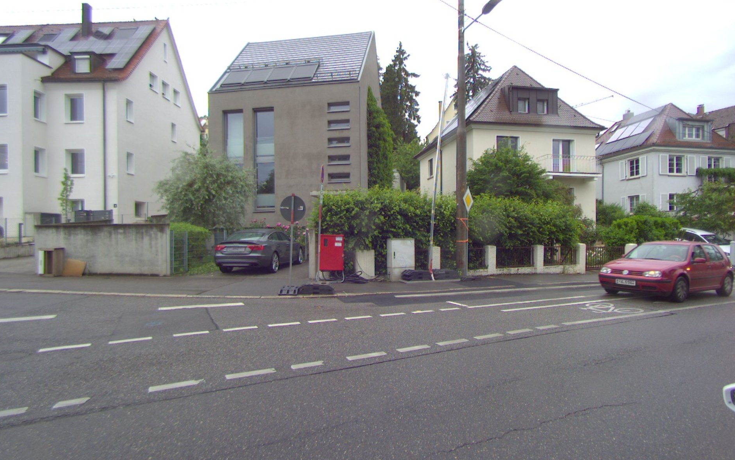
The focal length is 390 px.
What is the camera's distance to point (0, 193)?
2064 centimetres

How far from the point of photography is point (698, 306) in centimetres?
840

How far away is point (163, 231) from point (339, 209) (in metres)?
5.36

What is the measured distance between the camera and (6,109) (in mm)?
20672

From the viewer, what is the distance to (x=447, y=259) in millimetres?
12841

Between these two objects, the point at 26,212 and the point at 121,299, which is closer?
the point at 121,299

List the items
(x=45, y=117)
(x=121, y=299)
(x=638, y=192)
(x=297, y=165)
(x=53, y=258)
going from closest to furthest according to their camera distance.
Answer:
1. (x=121, y=299)
2. (x=53, y=258)
3. (x=297, y=165)
4. (x=45, y=117)
5. (x=638, y=192)

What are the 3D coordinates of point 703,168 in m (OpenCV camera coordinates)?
(27.16, -4.76, 31.14)

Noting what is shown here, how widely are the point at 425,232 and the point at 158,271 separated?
8.25 m

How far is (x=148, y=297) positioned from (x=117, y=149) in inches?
713

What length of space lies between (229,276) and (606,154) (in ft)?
118

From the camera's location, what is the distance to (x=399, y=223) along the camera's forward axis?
11.9 m

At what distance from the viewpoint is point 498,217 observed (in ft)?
44.6

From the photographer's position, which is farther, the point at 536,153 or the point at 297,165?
the point at 536,153

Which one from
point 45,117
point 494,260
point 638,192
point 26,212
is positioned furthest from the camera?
point 638,192

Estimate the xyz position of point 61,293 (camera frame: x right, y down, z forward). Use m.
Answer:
(-6.39, 1.27, 8.06)

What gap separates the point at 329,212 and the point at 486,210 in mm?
5643

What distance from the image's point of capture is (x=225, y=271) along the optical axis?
39.7ft

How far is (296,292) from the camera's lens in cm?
873

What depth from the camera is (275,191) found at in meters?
19.0

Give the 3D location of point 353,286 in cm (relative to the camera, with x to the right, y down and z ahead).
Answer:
(-39, 159, 1120)

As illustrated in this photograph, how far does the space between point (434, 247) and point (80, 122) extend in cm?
2179

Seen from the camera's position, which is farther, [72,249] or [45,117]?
[45,117]
